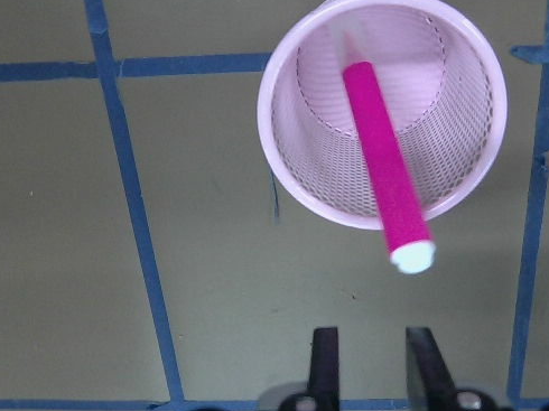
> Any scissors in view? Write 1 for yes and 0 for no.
0
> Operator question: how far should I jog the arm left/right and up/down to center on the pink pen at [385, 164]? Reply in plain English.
The offset is 9 millimetres right and 56 millimetres up.
